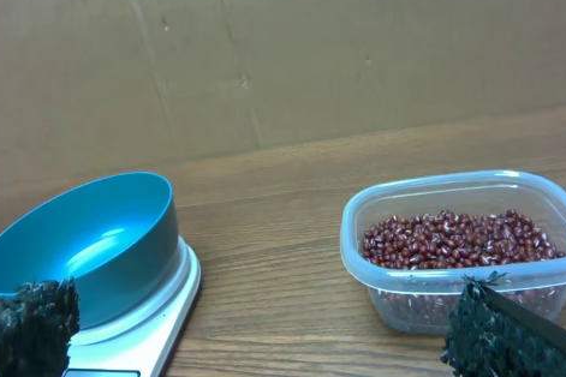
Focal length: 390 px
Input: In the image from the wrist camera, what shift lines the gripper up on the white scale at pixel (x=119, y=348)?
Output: 11.9 cm left and 19.1 cm down, then it's aligned.
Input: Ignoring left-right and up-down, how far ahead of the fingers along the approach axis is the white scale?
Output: It's 14.2 cm.
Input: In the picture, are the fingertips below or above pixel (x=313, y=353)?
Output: In the picture, the fingertips are above pixel (x=313, y=353).
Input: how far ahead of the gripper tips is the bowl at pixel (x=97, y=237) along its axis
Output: 26.7 cm along the approach axis.
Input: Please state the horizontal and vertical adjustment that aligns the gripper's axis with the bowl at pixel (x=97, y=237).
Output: To line the gripper up with the bowl at pixel (x=97, y=237) in its own frame, it should move 18.4 cm left and 17.5 cm down.
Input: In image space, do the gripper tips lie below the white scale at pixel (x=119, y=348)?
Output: No.
